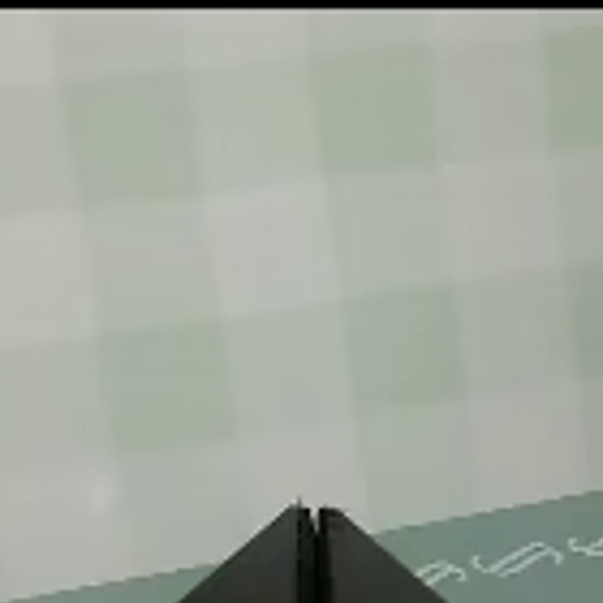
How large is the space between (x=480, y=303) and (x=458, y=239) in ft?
0.074

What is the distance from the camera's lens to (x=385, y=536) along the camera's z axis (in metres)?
0.337

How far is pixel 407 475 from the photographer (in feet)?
1.110

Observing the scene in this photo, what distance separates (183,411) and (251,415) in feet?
0.072

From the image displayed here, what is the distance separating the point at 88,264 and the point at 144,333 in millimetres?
27

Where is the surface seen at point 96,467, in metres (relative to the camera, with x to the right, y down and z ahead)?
(-0.064, 0.052, 0.321)

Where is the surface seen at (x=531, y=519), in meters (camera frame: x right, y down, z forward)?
(0.078, 0.074, 0.346)

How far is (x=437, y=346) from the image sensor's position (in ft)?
1.113

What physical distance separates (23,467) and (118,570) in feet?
0.145

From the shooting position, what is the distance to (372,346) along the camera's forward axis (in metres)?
0.335

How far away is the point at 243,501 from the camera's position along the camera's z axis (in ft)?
1.081

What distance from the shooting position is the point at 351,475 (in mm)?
335

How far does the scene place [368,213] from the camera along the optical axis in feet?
1.096

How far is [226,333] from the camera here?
32.7 centimetres

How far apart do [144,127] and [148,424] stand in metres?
0.091

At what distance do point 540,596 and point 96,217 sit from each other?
19.4 centimetres

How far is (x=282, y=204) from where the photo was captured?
32.9 cm

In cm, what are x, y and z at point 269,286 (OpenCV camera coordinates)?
(-1.0, -0.5, 32.9)
